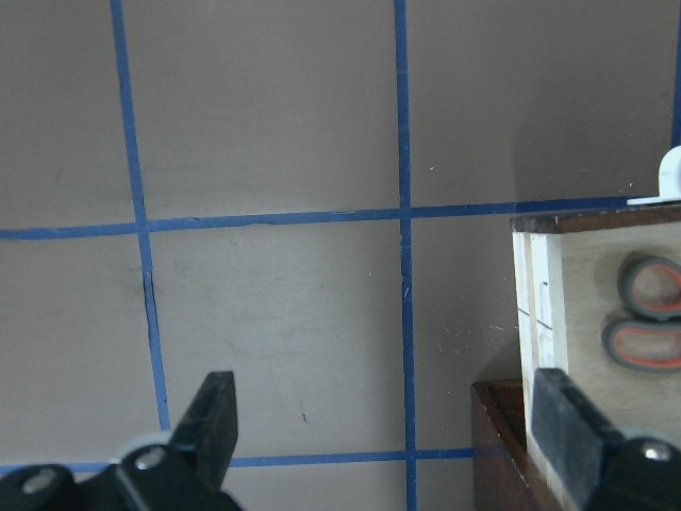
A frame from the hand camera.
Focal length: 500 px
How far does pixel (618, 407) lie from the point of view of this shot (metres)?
0.344 m
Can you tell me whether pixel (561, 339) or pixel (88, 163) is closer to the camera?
pixel (561, 339)
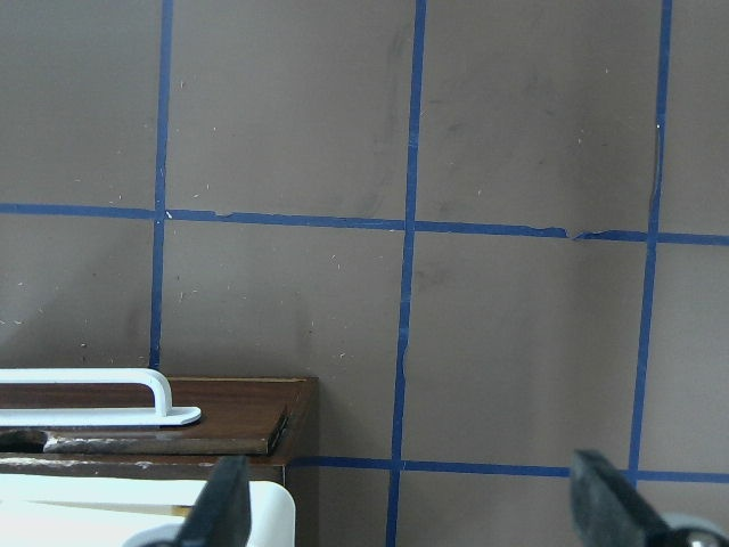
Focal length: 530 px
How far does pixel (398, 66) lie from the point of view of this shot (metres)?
0.508 m
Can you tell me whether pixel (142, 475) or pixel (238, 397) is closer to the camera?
pixel (142, 475)
